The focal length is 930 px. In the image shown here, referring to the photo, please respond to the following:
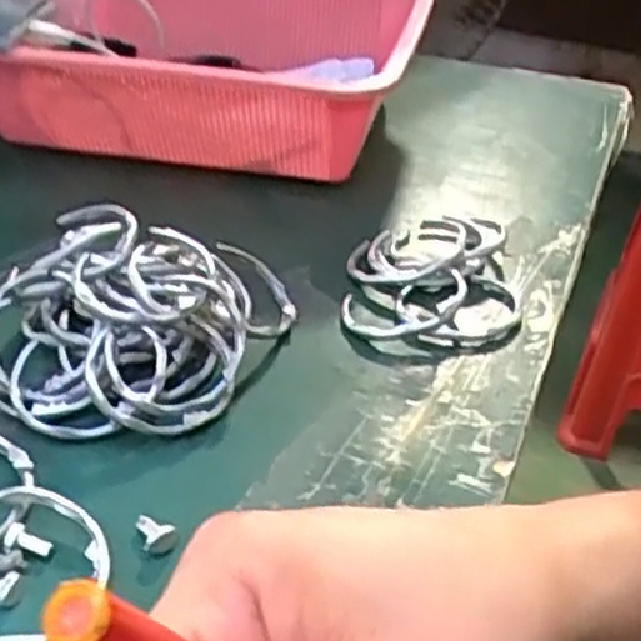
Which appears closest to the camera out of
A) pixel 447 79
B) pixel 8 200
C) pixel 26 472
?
pixel 26 472

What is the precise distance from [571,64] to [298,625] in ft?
6.804

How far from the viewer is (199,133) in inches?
22.38

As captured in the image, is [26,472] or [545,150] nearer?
[26,472]

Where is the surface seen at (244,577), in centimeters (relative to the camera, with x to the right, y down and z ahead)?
(-1.4, 4.9, 17.6)

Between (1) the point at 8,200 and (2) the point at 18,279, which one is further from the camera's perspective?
(1) the point at 8,200

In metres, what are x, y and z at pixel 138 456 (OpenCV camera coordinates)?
(-0.078, 0.058, 0.400)

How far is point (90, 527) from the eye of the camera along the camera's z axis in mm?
359

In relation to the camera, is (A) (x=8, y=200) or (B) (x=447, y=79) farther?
(B) (x=447, y=79)

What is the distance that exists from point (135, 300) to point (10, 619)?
0.496ft

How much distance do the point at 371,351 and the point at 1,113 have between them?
306mm

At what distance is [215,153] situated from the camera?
581mm

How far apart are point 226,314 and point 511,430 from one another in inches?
5.55

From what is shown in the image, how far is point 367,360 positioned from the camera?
454 mm

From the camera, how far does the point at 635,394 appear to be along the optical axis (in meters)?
1.369

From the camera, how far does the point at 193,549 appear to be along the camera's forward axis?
0.184 m

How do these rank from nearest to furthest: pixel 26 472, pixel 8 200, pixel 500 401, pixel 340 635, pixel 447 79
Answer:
1. pixel 340 635
2. pixel 26 472
3. pixel 500 401
4. pixel 8 200
5. pixel 447 79

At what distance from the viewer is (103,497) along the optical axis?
378mm

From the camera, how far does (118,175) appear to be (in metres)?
0.598

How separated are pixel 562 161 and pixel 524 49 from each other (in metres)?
1.492

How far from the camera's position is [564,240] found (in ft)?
1.829

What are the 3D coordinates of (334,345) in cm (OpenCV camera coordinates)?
(0.7, 1.2, 46.2)

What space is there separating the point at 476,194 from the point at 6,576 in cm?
35.5
